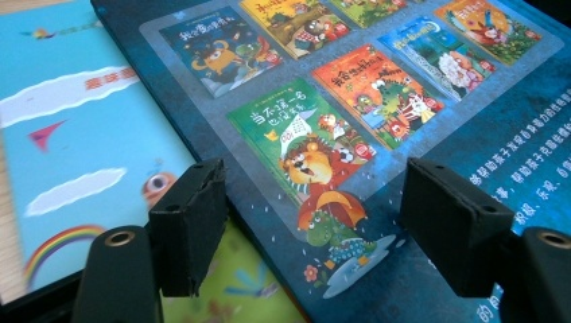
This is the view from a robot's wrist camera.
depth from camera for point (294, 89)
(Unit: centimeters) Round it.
12 centimeters
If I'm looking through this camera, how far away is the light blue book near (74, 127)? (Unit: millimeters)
120 millimeters
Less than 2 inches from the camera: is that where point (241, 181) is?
No
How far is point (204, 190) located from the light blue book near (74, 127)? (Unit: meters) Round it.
0.08 meters
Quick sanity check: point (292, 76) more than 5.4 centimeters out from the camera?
Yes
